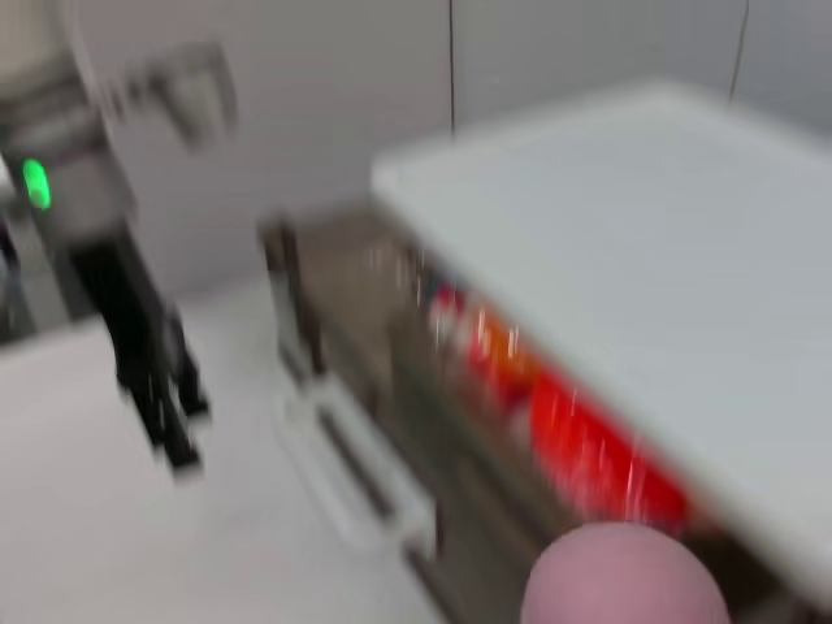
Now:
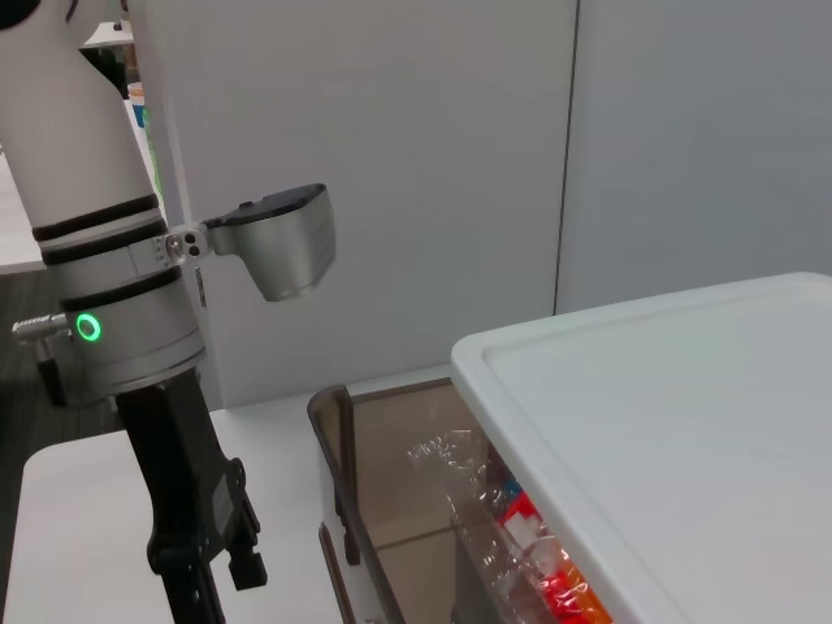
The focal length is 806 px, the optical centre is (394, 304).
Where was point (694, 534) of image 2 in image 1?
[572, 284]
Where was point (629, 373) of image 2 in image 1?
[518, 187]
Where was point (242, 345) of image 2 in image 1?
[166, 238]
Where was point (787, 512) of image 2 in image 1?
[639, 263]
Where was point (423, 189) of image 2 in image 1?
[322, 75]
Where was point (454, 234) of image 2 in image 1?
[355, 118]
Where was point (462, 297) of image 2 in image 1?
[367, 178]
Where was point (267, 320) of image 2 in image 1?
[187, 212]
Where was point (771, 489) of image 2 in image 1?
[627, 250]
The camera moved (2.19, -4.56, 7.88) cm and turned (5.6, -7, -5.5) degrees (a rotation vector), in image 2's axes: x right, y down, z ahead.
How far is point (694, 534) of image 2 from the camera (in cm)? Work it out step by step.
Same point in image 1: (572, 284)
Lens distortion: small
Without the rotation = (572, 284) rotated by (-5.6, 7, 5.5) degrees = (677, 386)
Disparity in y = 386 - 534 = -148 px
Pixels from centre = 386 - 304 = 82 px
Depth = (focal length × move down - pixels from centre × move ahead) / disparity = (806 × (-4.56) - 82 × 7.88) / (-148) = (-3675.36 - 646.16) / (-148) = -4321.52 / (-148) = 29.2 cm
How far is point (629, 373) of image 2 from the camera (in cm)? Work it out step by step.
Same point in image 1: (518, 187)
Lens distortion: small
Without the rotation = (518, 187) rotated by (-5.6, 7, 5.5) degrees = (627, 282)
Disparity in y = 282 - 373 = -91 px
Pixels from centre = 282 - 304 = -22 px
Depth = (focal length × move down - pixels from centre × move ahead) / disparity = (806 × (-4.56) - (-22) × 7.88) / (-91) = (-3675.36 - (-173.36)) / (-91) = -3502 / (-91) = 38.5 cm
